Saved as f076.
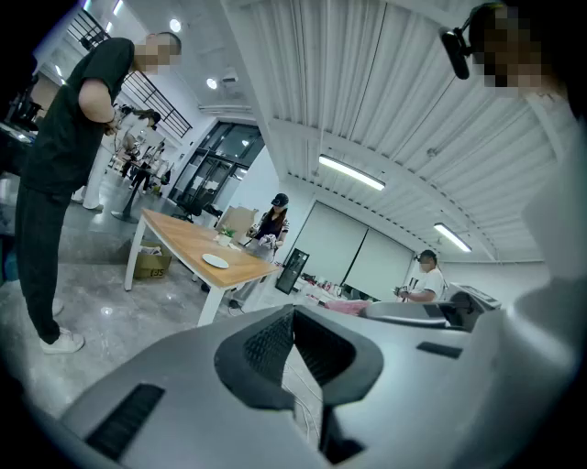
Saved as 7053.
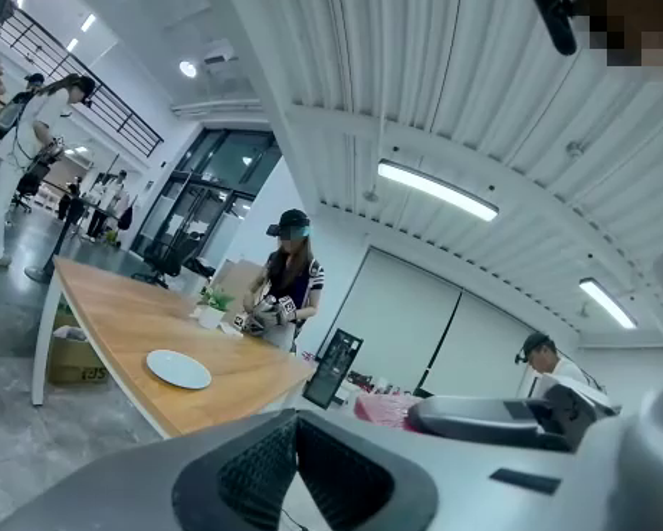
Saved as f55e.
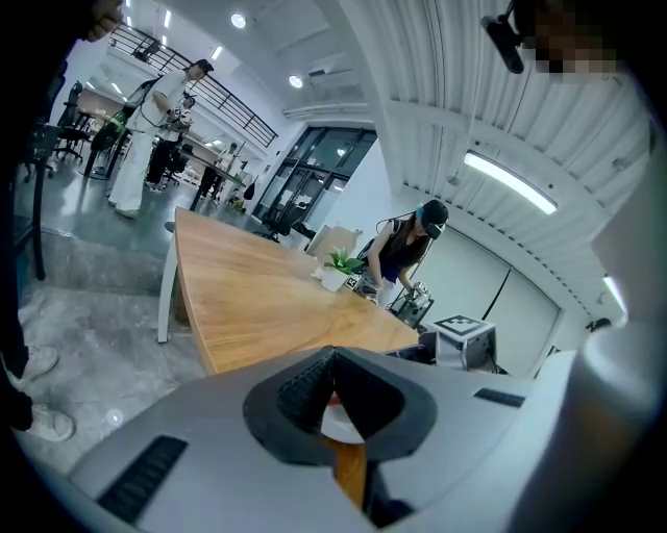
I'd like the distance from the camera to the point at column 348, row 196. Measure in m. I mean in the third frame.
3.8m, roughly.

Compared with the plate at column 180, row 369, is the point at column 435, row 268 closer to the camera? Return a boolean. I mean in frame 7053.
False

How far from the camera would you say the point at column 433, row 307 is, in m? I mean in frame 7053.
I'd estimate 3.7m.

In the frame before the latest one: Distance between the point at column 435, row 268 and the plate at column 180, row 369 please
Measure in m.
Looks like 4.0m.

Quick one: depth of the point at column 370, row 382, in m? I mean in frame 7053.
Estimated at 3.2m.

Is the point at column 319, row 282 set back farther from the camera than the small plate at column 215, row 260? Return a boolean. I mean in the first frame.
True

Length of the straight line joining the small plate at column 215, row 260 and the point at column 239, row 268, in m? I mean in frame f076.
Best guess: 0.2m.

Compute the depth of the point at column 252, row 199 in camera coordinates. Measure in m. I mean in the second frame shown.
It's about 4.9m away.

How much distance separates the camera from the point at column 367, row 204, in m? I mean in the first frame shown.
It's about 3.6m away.

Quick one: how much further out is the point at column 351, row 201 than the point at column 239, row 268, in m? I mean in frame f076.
About 3.0m further away.

